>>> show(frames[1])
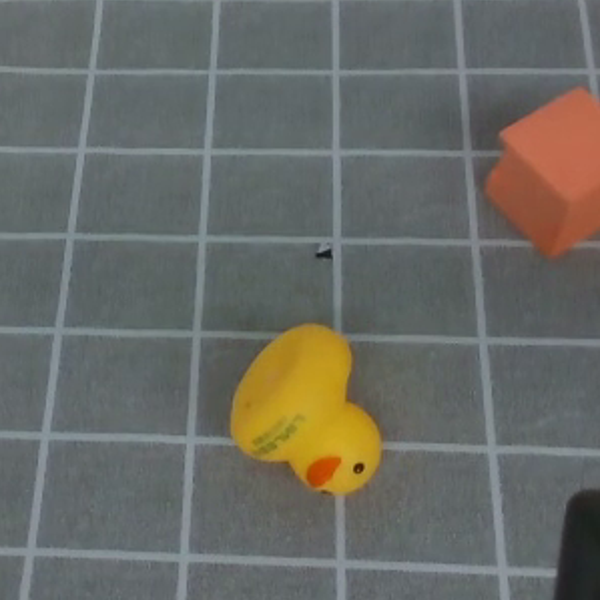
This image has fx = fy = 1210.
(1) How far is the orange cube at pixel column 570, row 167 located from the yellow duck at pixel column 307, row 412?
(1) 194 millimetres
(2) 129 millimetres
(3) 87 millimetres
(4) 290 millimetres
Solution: 2
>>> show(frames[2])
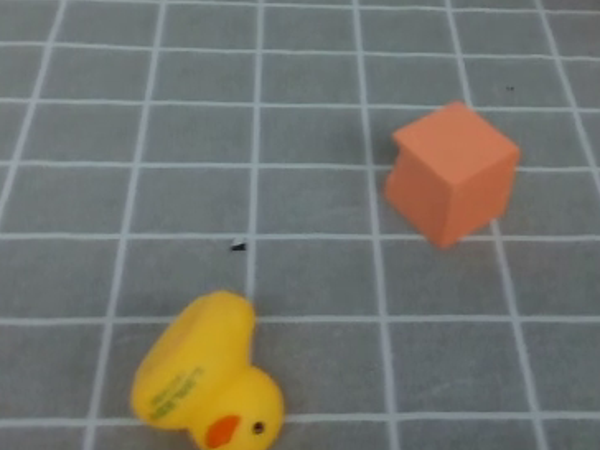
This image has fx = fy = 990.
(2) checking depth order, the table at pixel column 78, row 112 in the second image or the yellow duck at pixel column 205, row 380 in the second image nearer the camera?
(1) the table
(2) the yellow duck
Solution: 2
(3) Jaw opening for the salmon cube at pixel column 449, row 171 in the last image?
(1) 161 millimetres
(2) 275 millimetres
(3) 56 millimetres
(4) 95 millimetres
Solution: 3
